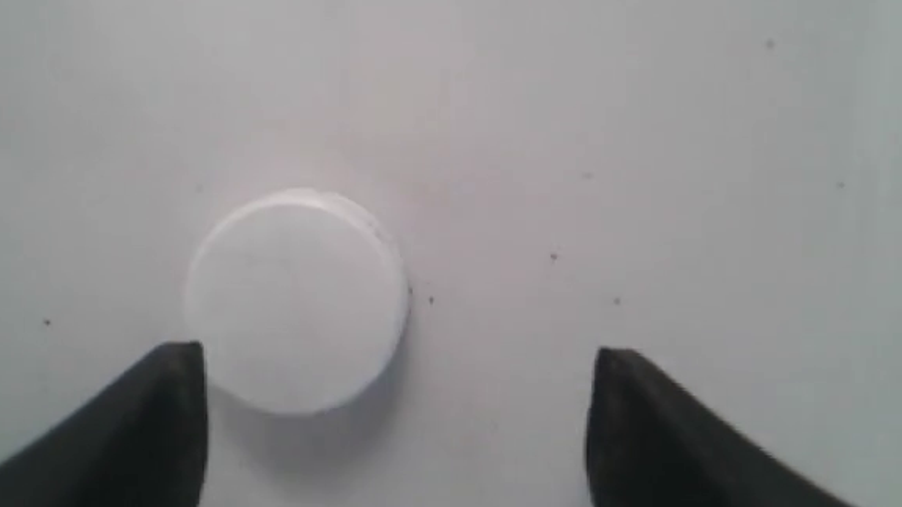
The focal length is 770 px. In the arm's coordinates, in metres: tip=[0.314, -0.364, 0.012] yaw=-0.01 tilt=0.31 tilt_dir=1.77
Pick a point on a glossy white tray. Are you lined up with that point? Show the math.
Glossy white tray: at (653, 91)
Where the gripper would land: (417, 342)
Offset right in the picture ≈ 0.045 m
Offset up in the picture ≈ 0.050 m
Picture right, in the arm's axes = (cos(yaw), sin(yaw)) = (cos(-0.01), sin(-0.01)) = (1.000, -0.010)
Picture up, in the arm's axes = (-sin(yaw), cos(yaw)) = (0.010, 1.000)
Move = offset right * picture right + offset up * picture up = 0.045 * (1.000, -0.010) + 0.050 * (0.010, 1.000) = (0.045, 0.050) m
Target = tip + move = (0.314, -0.364) + (0.045, 0.050) = (0.359, -0.314) m
Length of the move = sqrt(0.045^2 + 0.050^2) = 0.067 m
Lined up (within 0.02 m)? 0.067 >= 0.02, so no
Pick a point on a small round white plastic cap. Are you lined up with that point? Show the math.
Small round white plastic cap: at (300, 299)
Where the gripper would land: (417, 342)
Offset right in the picture ≈ -0.023 m
Offset up in the picture ≈ 0.010 m
Picture right, in the arm's axes = (cos(yaw), sin(yaw)) = (cos(-0.01), sin(-0.01)) = (1.000, -0.010)
Picture up, in the arm's axes = (-sin(yaw), cos(yaw)) = (0.010, 1.000)
Move = offset right * picture right + offset up * picture up = -0.023 * (1.000, -0.010) + 0.010 * (0.010, 1.000) = (-0.023, 0.010) m
Target = tip + move = (0.314, -0.364) + (-0.023, 0.010) = (0.291, -0.354) m
Length of the move = sqrt((-0.023)^2 + 0.010^2) = 0.025 m
Lined up (within 0.02 m)? 0.025 >= 0.02, so no
